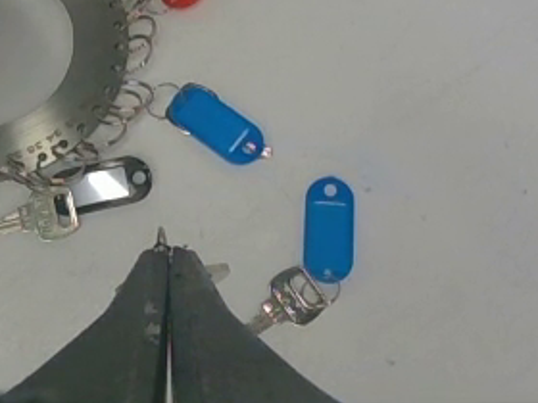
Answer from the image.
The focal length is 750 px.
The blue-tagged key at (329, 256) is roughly 2 centimeters across.
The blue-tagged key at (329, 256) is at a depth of 33 centimeters.
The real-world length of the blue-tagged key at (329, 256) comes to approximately 5 centimeters.
